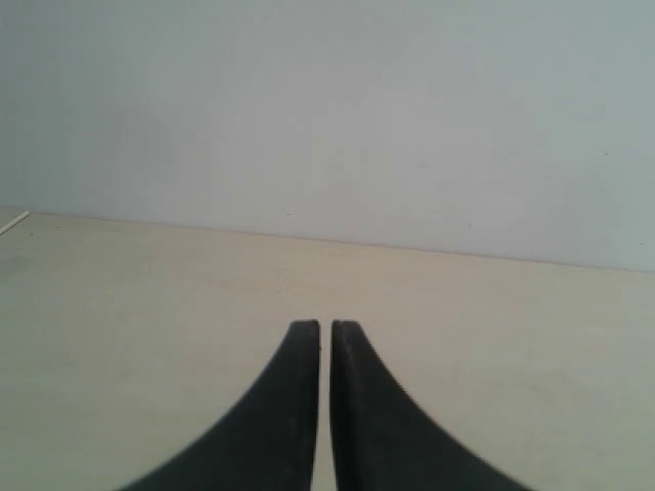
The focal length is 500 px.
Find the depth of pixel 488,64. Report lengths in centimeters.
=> 61.8
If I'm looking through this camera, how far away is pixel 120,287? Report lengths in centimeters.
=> 55.1
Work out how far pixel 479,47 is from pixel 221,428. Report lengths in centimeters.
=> 62.1
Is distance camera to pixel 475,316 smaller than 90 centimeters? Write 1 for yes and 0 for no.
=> 1
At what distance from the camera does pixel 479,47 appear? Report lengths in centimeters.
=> 60.9
